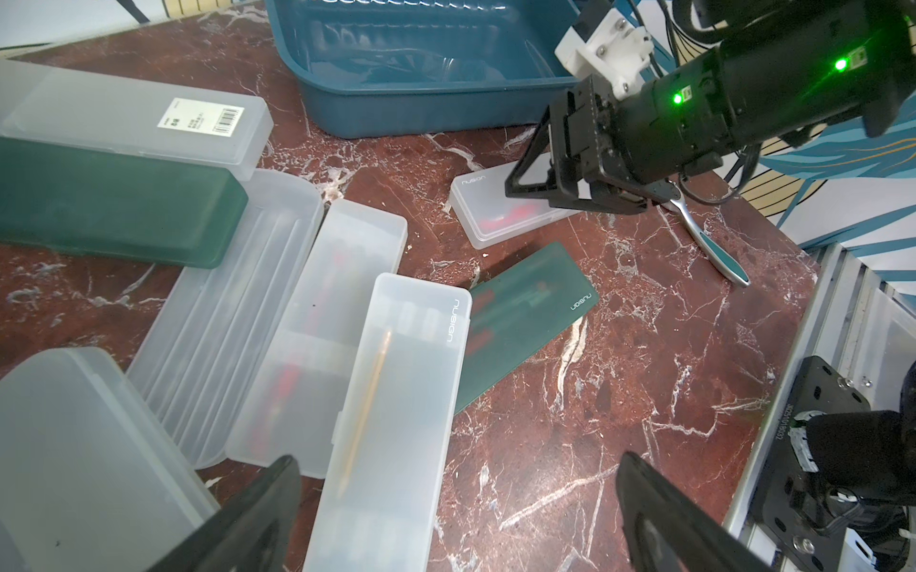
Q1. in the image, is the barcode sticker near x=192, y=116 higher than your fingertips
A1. Yes.

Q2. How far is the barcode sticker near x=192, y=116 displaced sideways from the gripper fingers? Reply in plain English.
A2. Lining my fingers up with the barcode sticker near x=192, y=116 takes a sideways move of 21.6 centimetres to the left.

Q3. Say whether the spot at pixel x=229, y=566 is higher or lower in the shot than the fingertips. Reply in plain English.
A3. The spot at pixel x=229, y=566 is lower in the shot.

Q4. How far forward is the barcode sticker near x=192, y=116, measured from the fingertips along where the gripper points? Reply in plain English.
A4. Projected onto the approach axis, the distance from the fingertips to the barcode sticker near x=192, y=116 comes to 22.9 centimetres.

